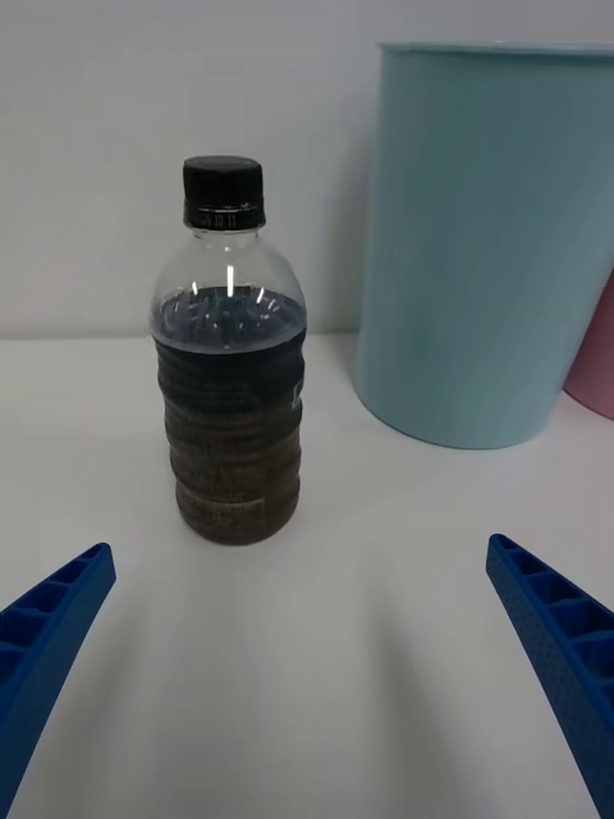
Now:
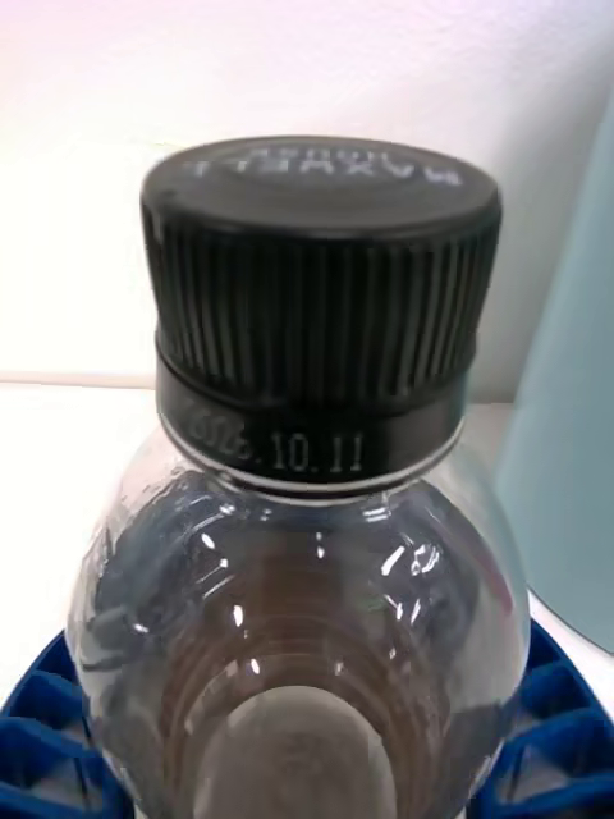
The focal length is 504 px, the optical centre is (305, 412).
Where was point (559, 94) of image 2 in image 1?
[371, 132]
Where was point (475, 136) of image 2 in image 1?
[327, 156]
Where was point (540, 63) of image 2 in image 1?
[358, 115]
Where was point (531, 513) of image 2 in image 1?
[372, 368]
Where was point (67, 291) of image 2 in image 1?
[61, 263]
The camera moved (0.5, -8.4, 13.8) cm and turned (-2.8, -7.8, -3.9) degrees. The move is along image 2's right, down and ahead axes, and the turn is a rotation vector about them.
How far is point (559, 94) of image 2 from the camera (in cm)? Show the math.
Same point in image 1: (371, 132)
Lens distortion: small
Corrected for the turn = (371, 132) rotated by (2.8, 7.8, 3.9) degrees = (467, 97)
Shift in x = 467 - 559 = -92 px
Pixels from centre = 467 - 305 = 162 px
Depth = (focal length * move right - pixels from centre * move ahead) / shift = (504 * 0.5 - 162 * 13.8) / (-92) = (252 - 2235.6) / (-92) = -1983.6 / (-92) = 21.6 cm
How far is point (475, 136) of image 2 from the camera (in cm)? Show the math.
Same point in image 1: (327, 156)
Lens distortion: small
Corrected for the turn = (327, 156) rotated by (2.8, 7.8, 3.9) degrees = (417, 124)
Shift in x = 417 - 475 = -58 px
Pixels from centre = 417 - 305 = 112 px
Depth = (focal length * move right - pixels from centre * move ahead) / shift = (504 * 0.5 - 112 * 13.8) / (-58) = (252 - 1545.6) / (-58) = -1293.6 / (-58) = 22.3 cm
